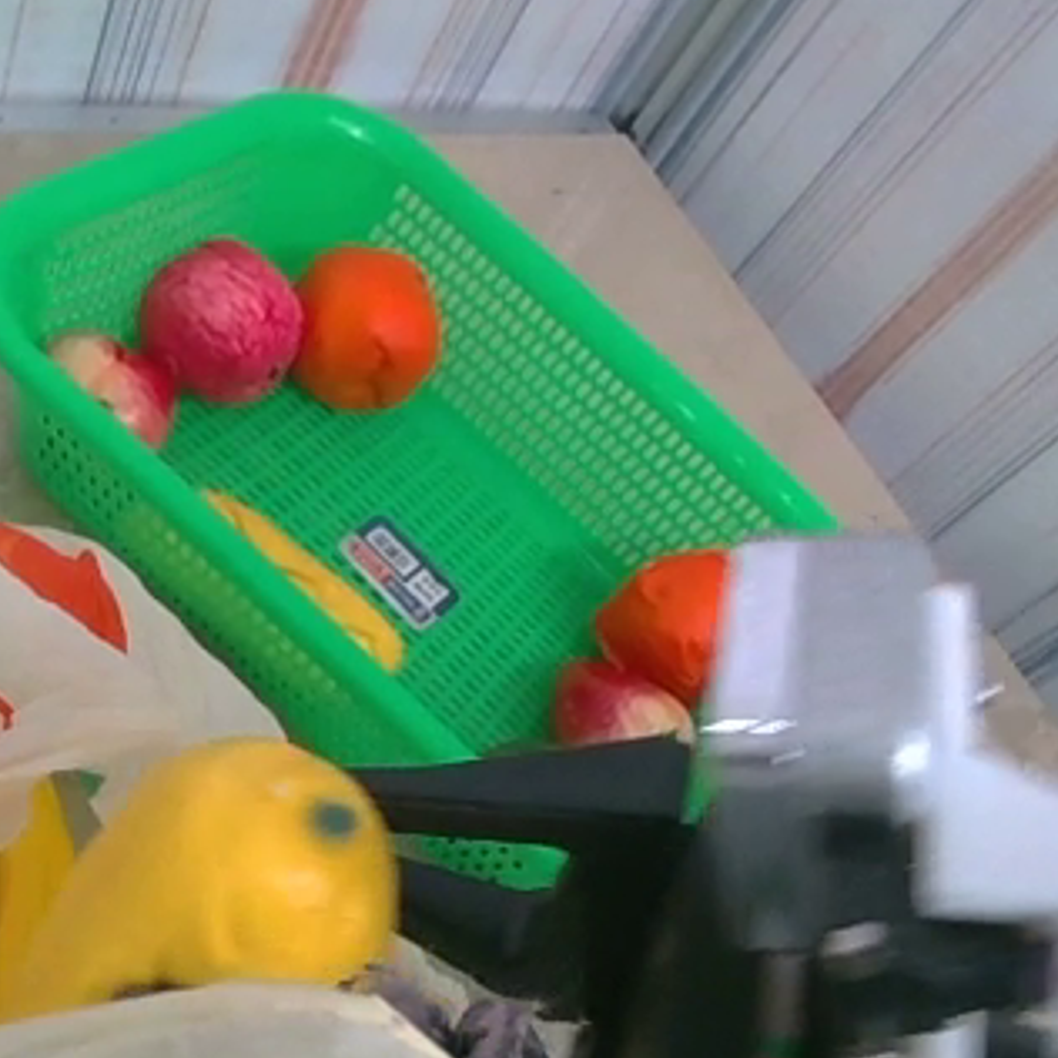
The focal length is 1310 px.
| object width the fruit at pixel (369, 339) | 6.2 cm |
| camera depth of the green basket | 64.9 cm |
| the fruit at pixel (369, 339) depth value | 58.8 cm |
